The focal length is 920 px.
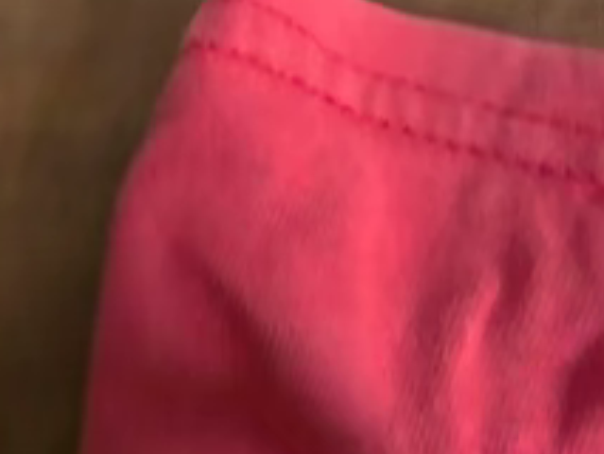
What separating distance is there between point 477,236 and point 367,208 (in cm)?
1.3

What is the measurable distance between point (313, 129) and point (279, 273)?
0.02 m

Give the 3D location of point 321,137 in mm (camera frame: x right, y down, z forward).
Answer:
(2, -11, 111)

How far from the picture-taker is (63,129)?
0.11m

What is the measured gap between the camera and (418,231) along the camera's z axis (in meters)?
0.11

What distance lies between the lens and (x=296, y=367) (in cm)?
10.0

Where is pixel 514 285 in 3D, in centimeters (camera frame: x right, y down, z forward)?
(2.3, 0.6, 10.9)

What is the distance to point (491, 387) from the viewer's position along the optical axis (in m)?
0.10

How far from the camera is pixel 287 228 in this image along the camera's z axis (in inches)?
4.16

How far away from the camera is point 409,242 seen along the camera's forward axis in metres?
0.11

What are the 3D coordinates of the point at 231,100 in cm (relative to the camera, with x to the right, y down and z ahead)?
(-0.9, -1.5, 10.9)

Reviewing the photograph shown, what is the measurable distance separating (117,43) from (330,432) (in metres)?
0.05

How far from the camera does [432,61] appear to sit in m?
0.12

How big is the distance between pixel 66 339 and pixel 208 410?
18 mm

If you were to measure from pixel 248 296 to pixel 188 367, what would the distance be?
0.033 ft

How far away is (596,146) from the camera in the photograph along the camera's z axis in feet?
0.38

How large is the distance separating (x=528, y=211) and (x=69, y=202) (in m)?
0.05

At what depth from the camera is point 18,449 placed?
9.9 cm
